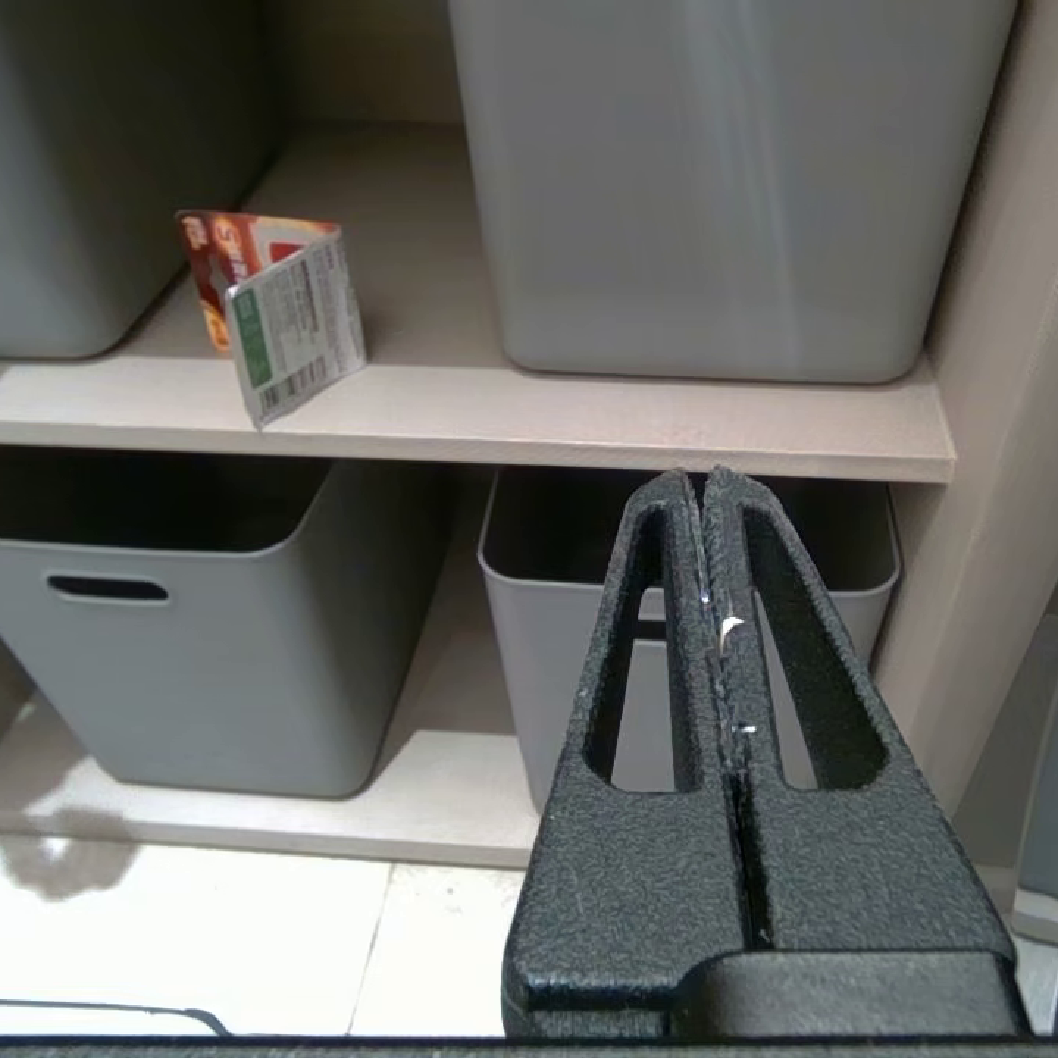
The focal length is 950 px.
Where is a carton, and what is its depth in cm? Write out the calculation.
Location: (279, 300)
Edge pixels: (258, 214), (303, 403)
Size in pixels = √((303 - 258)² + (403 - 214)²) = 194 px
True size ≈ 10.3 cm
Depth = focal length × true size / size in pixels = 950 × 10.3 / 194 = 50.4 cm
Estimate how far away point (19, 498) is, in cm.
67.8
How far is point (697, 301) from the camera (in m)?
0.48
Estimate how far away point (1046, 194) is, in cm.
37.1
